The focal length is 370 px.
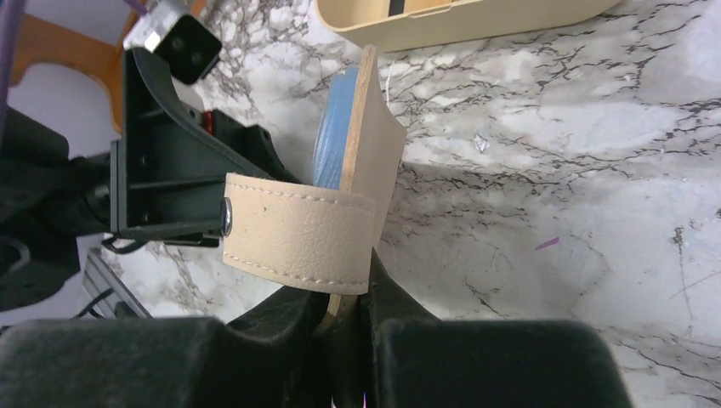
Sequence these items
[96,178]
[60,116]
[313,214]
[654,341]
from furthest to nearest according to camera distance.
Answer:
[60,116] > [96,178] > [654,341] > [313,214]

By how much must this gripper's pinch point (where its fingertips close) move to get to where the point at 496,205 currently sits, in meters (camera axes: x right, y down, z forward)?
(0.078, -0.019, 0.051)

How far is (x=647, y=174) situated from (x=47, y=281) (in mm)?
368

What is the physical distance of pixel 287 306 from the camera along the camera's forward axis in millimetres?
84

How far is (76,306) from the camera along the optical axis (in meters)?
0.66

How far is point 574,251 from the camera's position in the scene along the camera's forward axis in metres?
0.17

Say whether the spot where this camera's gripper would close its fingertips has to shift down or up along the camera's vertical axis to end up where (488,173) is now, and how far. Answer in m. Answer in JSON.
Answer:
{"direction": "up", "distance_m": 0.037}

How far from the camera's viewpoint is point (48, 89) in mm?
557

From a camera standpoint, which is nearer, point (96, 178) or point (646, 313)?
point (646, 313)

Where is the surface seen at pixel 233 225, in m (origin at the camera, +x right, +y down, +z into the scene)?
(-0.029, 0.004, 0.083)

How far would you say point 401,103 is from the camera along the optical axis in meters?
0.25

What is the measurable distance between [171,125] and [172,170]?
0.02m

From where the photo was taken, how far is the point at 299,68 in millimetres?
320

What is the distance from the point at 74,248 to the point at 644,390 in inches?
13.90

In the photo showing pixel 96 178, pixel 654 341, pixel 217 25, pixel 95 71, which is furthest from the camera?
pixel 95 71

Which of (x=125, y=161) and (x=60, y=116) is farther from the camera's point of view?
(x=60, y=116)

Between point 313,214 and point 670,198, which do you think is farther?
point 670,198

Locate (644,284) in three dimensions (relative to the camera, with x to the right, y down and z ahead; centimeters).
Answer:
(12.1, 3.4, 15.7)

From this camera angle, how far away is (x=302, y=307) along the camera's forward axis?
0.273ft

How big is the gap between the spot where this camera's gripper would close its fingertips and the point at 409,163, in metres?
0.11

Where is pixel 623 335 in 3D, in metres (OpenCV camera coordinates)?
(0.114, 0.057, 0.160)

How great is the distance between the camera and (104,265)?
60.1 centimetres

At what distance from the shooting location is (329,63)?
0.30 meters

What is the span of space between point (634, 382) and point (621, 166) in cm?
9.4

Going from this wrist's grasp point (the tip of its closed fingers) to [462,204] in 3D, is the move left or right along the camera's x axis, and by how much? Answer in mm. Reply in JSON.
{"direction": "right", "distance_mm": 63}

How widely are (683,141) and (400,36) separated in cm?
15.0
